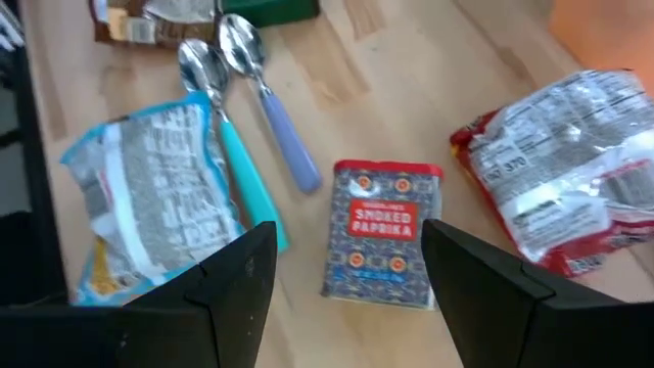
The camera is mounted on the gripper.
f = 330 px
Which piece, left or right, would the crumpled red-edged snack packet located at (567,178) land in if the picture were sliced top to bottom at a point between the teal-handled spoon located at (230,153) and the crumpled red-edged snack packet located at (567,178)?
right
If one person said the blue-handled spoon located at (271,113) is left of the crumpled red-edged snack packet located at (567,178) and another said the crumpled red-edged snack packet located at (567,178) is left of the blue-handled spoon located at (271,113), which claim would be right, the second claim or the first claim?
the first claim
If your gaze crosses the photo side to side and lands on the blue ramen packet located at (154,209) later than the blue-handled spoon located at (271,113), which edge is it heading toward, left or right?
left
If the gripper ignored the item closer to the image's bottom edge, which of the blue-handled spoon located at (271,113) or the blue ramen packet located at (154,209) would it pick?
the blue-handled spoon
